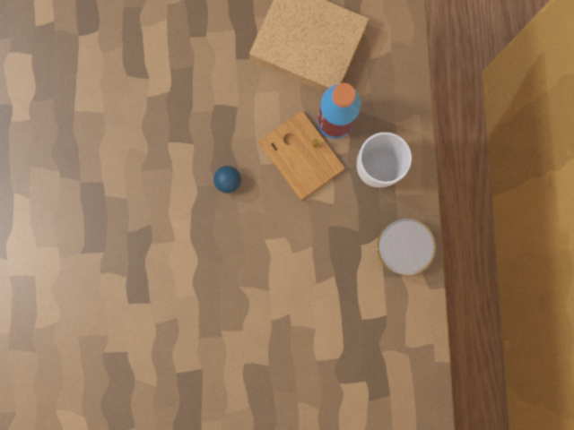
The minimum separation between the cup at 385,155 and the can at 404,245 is 54 millimetres.
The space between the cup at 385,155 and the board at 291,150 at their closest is 19 millimetres.
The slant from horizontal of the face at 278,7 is 0 deg.
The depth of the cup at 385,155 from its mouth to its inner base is 79 millimetres.
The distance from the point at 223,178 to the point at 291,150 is 118 millimetres.
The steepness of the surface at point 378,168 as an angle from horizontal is 0 deg.
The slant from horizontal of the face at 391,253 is 0 deg.
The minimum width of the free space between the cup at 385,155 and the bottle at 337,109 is 33 millimetres.
